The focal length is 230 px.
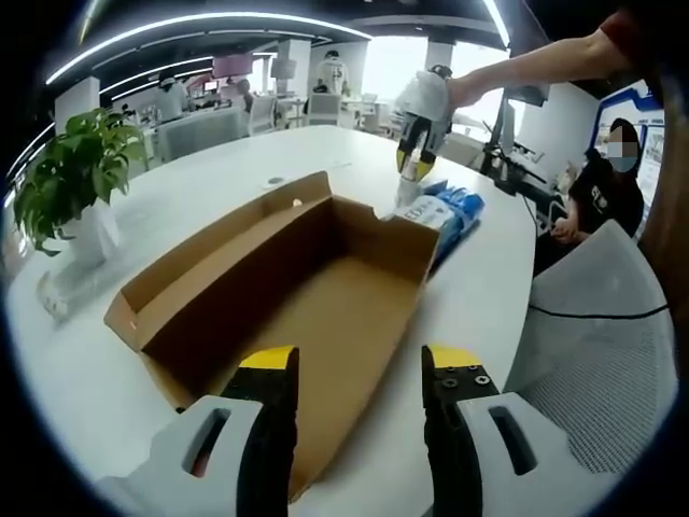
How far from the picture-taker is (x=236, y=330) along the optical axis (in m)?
0.21

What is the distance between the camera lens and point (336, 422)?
0.540ft

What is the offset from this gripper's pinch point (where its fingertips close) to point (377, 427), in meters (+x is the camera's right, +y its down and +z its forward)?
(0.024, 0.114, 0.041)

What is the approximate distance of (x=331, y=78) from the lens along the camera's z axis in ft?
8.04

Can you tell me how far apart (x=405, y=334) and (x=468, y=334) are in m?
0.09

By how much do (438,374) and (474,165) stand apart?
2.31m

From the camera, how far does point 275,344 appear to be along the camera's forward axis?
0.22 metres

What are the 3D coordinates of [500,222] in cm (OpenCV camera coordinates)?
(37.3, -7.1, 49.4)

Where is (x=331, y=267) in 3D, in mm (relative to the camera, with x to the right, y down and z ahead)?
(-32, 24, 318)

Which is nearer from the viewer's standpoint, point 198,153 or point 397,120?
point 198,153

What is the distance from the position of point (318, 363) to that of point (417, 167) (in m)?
0.34

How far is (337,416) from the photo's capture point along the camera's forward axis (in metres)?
0.17

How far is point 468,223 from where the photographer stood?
1.323ft

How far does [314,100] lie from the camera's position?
2.33m

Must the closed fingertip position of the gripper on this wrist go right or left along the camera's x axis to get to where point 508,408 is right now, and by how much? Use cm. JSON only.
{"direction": "right", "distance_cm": 5.4}

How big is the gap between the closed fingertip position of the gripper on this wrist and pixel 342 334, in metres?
0.12

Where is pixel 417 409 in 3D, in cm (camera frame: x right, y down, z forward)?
(6.3, 15.8, 18.0)

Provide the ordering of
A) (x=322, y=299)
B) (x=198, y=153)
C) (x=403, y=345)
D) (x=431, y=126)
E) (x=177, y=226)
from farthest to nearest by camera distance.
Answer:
(x=198, y=153), (x=177, y=226), (x=431, y=126), (x=322, y=299), (x=403, y=345)

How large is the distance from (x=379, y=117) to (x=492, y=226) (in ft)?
13.68

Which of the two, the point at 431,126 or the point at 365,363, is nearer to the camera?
the point at 365,363

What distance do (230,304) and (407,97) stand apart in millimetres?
344

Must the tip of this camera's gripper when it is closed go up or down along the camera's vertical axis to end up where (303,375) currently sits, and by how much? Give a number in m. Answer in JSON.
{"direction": "down", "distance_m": 0.073}

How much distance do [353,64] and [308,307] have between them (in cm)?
564.3

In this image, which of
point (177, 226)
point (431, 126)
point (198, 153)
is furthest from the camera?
point (198, 153)

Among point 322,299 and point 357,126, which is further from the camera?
point 357,126

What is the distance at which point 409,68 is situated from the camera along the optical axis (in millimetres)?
3499

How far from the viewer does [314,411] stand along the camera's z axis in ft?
0.56
